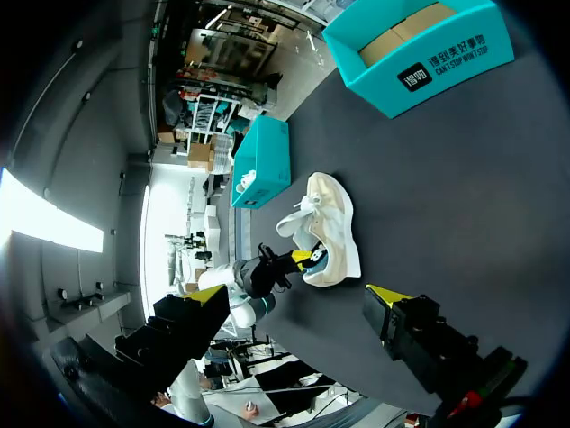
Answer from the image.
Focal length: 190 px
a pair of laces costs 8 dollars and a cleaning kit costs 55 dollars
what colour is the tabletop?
dark grey

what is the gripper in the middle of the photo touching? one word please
shoe

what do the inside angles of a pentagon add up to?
the inside angles of a pentagon add up to 540 degrees.

Depth-wise, which is further back, the surface at (277, 107) or the shoe at (331, 227)?
the surface at (277, 107)

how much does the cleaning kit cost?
the cleaning kit costs 55 dollars.

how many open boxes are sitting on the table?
two boxes

